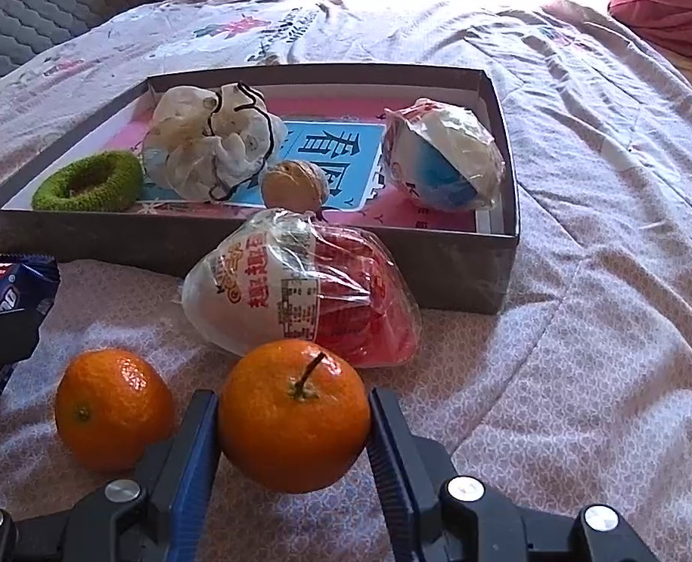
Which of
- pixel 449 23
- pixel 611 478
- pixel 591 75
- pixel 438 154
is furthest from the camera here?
pixel 449 23

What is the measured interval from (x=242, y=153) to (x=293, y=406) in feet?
0.589

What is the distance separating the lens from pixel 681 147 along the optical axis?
285mm

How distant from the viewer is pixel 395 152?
21.0 cm

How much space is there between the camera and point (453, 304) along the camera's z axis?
186 mm

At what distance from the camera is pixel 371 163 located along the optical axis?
27.4cm

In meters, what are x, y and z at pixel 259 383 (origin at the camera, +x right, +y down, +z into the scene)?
(-0.020, 0.024, 0.104)

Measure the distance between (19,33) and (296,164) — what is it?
3.108ft

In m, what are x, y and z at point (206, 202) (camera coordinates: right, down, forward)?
(-0.076, -0.044, 0.245)

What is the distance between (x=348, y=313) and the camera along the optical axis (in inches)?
5.43

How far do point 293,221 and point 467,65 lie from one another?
1.171 ft

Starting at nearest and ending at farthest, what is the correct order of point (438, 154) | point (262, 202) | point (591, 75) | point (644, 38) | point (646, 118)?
point (438, 154)
point (262, 202)
point (646, 118)
point (591, 75)
point (644, 38)

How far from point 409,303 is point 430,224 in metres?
0.076

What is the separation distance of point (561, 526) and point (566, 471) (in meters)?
0.063

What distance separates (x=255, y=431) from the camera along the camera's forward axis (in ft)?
0.323

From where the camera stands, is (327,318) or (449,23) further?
(449,23)

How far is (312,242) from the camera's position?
0.472ft

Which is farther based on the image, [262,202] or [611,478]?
[262,202]

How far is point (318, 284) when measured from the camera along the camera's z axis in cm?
13.5

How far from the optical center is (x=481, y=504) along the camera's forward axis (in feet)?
0.238

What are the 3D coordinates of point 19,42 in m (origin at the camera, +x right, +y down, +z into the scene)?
(-0.677, -0.516, 0.707)

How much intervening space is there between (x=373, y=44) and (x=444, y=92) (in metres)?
0.190
